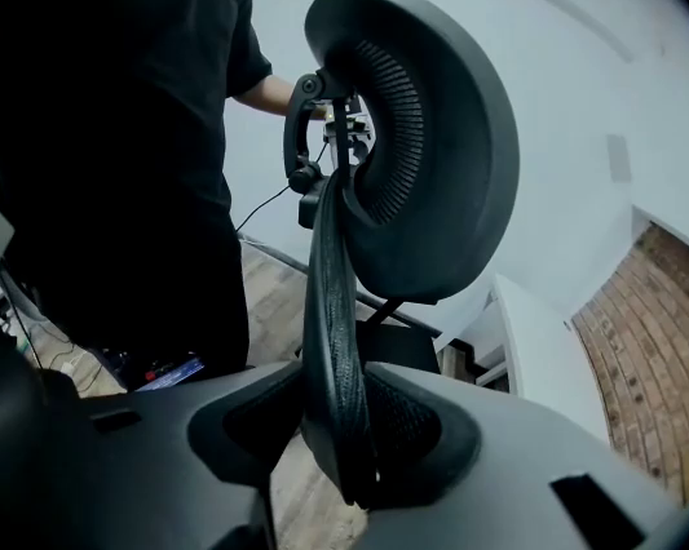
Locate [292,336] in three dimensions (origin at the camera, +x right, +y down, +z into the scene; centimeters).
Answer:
(-31.4, 37.7, 115.0)

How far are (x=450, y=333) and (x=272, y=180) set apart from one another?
57.52 inches

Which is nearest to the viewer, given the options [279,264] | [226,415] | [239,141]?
[226,415]

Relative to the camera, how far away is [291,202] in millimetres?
1225

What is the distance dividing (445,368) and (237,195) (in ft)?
6.740

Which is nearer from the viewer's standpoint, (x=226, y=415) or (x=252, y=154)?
(x=226, y=415)

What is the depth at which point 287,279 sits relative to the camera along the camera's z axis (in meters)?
1.461

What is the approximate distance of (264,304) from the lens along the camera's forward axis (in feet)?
4.141

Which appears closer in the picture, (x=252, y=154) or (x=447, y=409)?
(x=447, y=409)

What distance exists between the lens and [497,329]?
1.093 m

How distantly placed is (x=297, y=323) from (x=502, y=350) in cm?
134.5

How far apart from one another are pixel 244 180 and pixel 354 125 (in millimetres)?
1270

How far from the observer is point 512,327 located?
0.547 m

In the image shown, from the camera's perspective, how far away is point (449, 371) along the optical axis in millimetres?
1233

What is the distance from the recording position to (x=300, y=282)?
147.3 cm

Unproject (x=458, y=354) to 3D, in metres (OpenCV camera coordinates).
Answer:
(0.878, 0.616, 1.346)

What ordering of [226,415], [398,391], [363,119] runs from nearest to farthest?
[226,415] < [398,391] < [363,119]

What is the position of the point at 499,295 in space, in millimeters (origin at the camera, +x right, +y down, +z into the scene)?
(640, 86, 692)

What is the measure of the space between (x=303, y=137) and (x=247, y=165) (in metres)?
1.223

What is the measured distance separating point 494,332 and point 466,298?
343 millimetres

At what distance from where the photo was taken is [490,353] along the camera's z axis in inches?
43.18

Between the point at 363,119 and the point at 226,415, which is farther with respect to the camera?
the point at 363,119

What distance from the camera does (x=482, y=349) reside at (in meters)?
1.176
